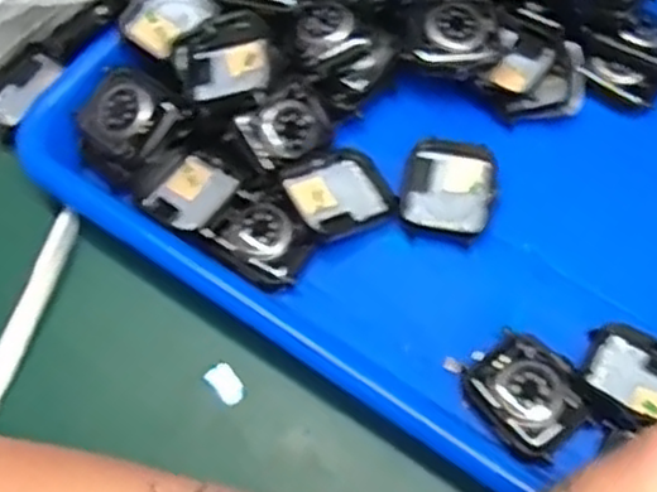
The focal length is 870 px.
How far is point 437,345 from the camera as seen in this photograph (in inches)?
13.54

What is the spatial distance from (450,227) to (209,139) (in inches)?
4.46

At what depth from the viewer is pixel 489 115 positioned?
37.8 cm

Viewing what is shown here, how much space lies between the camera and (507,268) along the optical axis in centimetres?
35.6

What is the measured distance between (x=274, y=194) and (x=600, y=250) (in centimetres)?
13.7

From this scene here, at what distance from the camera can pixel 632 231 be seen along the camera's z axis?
0.36 metres

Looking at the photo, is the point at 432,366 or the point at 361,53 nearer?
the point at 432,366

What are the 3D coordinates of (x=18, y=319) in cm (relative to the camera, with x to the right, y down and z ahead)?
(-12.3, 2.9, 35.1)

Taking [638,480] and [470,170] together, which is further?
[470,170]

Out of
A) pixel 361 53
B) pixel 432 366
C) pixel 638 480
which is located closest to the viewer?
pixel 638 480

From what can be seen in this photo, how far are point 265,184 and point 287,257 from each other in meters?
0.03

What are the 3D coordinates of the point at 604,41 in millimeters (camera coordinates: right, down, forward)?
(123, -91, 385)

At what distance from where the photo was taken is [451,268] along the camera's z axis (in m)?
0.36

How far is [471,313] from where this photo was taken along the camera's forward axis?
0.35 meters

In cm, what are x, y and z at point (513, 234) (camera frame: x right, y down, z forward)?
(7.7, -0.5, 36.1)

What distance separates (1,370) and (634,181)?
27.0cm

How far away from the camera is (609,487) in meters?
0.22

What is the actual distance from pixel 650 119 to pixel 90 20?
0.25m

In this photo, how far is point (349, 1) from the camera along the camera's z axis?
1.232 feet

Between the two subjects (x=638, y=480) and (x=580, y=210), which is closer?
(x=638, y=480)

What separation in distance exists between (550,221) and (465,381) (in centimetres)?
7.9

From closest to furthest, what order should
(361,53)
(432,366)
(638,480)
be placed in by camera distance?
(638,480)
(432,366)
(361,53)

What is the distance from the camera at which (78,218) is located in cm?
36.9
